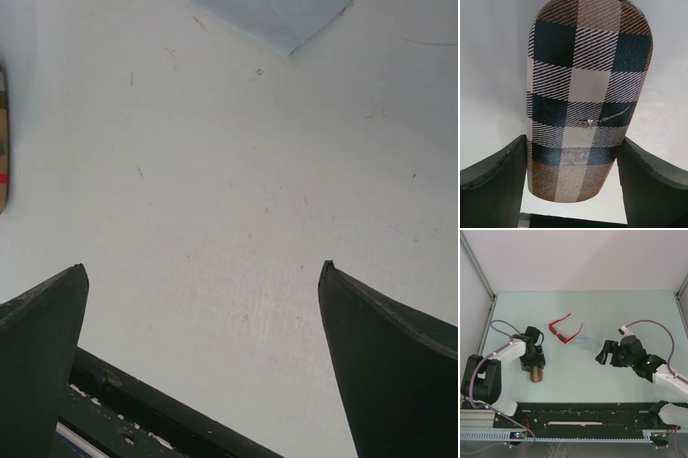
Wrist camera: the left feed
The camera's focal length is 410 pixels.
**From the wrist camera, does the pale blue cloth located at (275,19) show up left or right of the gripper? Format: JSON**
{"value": "right"}

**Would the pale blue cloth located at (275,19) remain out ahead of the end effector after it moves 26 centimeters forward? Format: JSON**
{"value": false}

